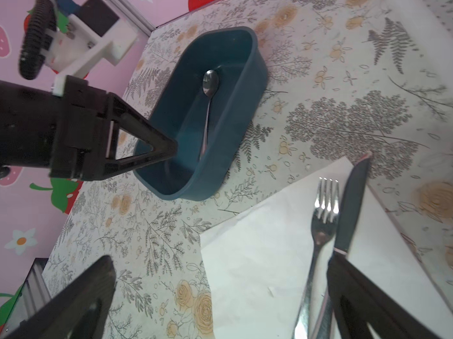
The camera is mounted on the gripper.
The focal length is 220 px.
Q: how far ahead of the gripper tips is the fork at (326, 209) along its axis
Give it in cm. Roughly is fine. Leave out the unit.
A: 10
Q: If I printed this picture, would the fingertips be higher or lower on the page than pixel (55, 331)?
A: Higher.
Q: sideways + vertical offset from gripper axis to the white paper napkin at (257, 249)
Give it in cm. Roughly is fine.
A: right 4 / down 12
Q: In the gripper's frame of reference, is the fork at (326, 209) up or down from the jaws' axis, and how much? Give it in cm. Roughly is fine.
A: down 6
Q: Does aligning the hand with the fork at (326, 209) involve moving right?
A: Yes.
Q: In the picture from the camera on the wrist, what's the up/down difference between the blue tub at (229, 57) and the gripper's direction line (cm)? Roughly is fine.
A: up 5
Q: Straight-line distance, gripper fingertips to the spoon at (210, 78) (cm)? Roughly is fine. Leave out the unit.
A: 33
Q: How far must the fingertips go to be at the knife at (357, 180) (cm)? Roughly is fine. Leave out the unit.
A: 17
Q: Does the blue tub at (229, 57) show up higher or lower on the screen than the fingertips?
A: Higher.
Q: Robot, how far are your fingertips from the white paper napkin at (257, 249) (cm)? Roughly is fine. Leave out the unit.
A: 16
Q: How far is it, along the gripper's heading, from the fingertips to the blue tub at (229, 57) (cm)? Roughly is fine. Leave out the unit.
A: 33
